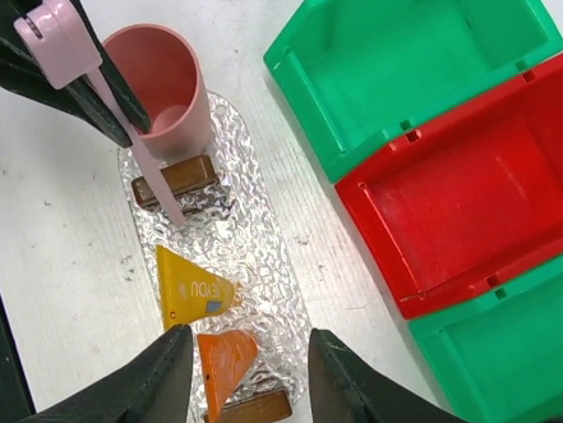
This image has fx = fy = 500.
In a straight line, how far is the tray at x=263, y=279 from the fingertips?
roughly 0.275 m
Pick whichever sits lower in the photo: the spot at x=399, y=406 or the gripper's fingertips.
the spot at x=399, y=406
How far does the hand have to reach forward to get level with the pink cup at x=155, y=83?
roughly 0.293 m
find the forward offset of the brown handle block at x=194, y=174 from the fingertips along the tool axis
roughly 0.200 m
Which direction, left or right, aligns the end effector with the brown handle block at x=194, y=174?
left
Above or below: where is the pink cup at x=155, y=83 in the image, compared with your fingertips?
above
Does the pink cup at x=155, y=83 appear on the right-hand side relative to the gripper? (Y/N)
N
